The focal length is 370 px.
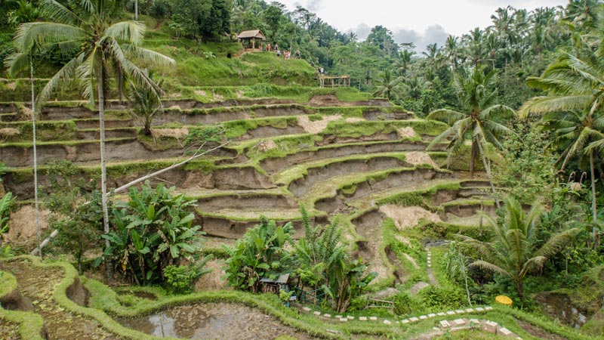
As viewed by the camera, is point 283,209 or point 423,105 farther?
point 423,105

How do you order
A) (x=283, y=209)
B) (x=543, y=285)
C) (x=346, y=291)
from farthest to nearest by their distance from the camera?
(x=283, y=209), (x=543, y=285), (x=346, y=291)

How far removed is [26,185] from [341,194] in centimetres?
1829

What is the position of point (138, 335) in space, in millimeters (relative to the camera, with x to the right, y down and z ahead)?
(-3971, 4026, 9062)

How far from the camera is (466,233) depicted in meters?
22.8

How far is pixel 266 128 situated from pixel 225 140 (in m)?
5.46

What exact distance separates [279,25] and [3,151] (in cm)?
4573

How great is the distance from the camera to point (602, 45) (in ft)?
40.9

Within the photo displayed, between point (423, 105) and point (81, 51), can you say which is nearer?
point (81, 51)

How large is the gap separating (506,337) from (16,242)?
66.1 ft

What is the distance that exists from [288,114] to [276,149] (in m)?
9.21

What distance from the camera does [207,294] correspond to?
39.2ft

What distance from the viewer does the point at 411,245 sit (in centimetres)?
2144

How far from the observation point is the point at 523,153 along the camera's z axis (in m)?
21.7

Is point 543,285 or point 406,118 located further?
point 406,118

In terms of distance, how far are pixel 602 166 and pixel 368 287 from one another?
21.3 meters

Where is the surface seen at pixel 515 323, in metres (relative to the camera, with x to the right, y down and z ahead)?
(6.41, 4.62, 11.21)

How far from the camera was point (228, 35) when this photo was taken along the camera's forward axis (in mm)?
47688

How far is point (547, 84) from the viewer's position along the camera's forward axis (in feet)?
46.9

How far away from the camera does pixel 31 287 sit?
10742mm

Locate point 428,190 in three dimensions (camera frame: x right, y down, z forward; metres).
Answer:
(9.12, 1.44, 26.91)

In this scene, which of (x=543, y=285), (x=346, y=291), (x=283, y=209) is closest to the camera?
(x=346, y=291)

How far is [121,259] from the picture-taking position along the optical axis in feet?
46.3
